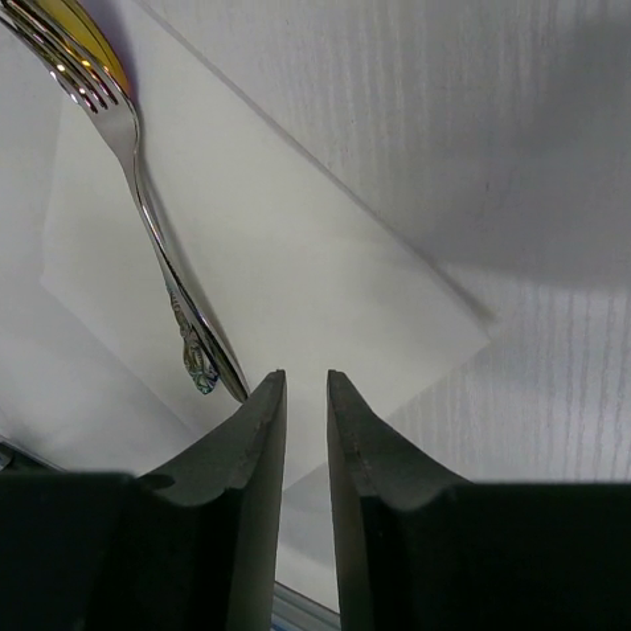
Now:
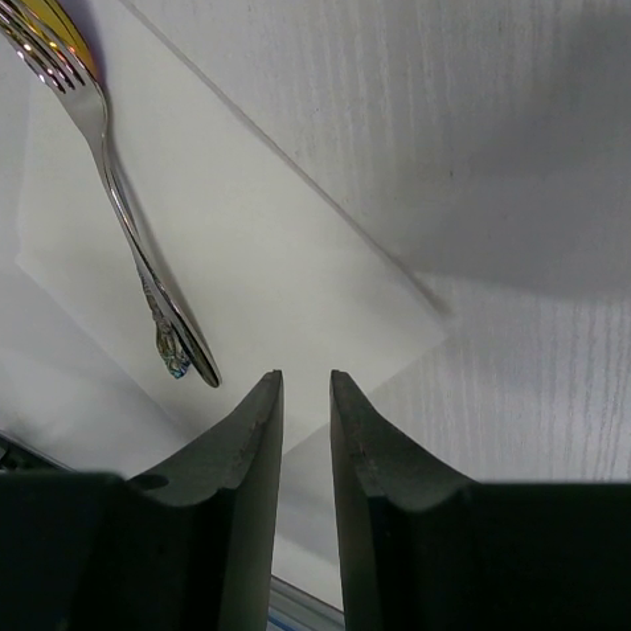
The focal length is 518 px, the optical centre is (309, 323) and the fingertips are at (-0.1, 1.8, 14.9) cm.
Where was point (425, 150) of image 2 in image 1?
[462, 160]
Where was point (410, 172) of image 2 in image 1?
[445, 184]
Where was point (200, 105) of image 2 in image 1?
[234, 119]
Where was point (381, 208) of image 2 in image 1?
[416, 215]
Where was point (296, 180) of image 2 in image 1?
[332, 188]
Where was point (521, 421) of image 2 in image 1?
[549, 430]
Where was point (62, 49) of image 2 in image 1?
[96, 68]
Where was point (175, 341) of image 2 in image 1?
[203, 357]
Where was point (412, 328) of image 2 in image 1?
[445, 336]
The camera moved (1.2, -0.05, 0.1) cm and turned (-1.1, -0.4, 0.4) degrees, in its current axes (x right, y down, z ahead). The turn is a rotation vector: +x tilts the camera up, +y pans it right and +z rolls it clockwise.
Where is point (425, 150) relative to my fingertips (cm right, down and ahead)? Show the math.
Match in image 1: (462, 160)
Lens distortion: small
With the camera's turn undone = (462, 160) rotated by (1.1, 0.4, -0.4) degrees = (466, 148)
Shift in x = 466 − 425 = 41 px
Pixels from centre = 466 − 309 = 157 px
Depth = (focal length × move right − pixels from centre × move ahead) / shift = (518 × 1.2 − 157 × 0.1) / 41 = (621.6 − 15.7) / 41 = 605.9 / 41 = 14.8 cm
Right of the camera = (x − centre x) × depth / focal length = (425 − 309) × 14.8 / 518 = 3.3 cm
Down from the camera = (y − centre y) × depth / focal length = (150 − 323) × 14.8 / 518 = -4.9 cm
From the fingertips = (right, down, depth) − fingertips = (3.3, -4.9, 14.8) − (-0.1, 1.8, 14.9) = (3.4, -6.7, -0.1) cm
Between the fingers? no
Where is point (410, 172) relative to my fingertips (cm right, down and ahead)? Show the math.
Match in image 1: (445, 184)
Lens distortion: small
With the camera's turn undone = (445, 184) rotated by (1.1, 0.4, -0.4) degrees = (449, 172)
Shift in x = 449 − 410 = 39 px
Pixels from centre = 449 − 309 = 140 px
Depth = (focal length × move right − pixels from centre × move ahead) / shift = (518 × 1.2 − 140 × 0.1) / 39 = (621.6 − 14) / 39 = 607.6 / 39 = 15.6 cm
Right of the camera = (x − centre x) × depth / focal length = (410 − 309) × 15.6 / 518 = 3.0 cm
Down from the camera = (y − centre y) × depth / focal length = (172 − 323) × 15.6 / 518 = -4.5 cm
From the fingertips = (right, down, depth) − fingertips = (3.0, -4.5, 15.6) − (-0.1, 1.8, 14.9) = (3.1, -6.3, 0.7) cm
Between the fingers? no
